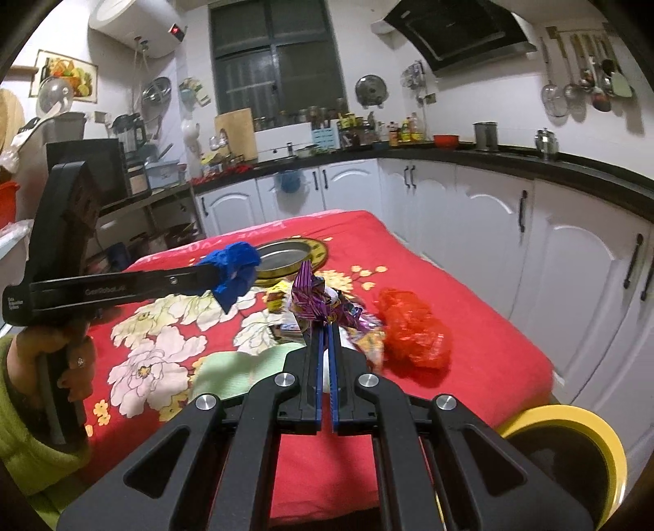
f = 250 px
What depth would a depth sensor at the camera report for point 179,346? 0.291 meters
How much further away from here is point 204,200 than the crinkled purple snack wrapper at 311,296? 1.367 meters
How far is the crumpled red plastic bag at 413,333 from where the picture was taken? 0.207 meters
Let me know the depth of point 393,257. 0.429 meters
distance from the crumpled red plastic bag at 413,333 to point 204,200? 1.631 meters
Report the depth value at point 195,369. 0.252 meters
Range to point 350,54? 1.636 meters
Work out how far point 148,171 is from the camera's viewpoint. 0.938 meters
